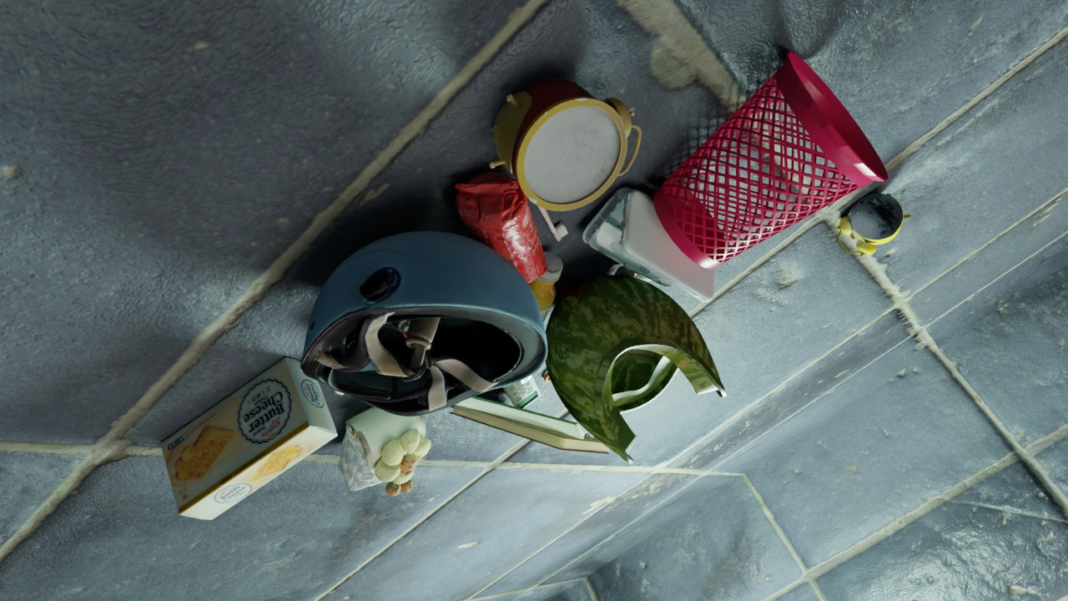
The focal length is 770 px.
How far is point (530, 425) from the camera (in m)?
1.24
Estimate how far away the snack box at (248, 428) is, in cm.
94.5
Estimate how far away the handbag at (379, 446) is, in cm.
113.7
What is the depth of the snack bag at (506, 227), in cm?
85.9
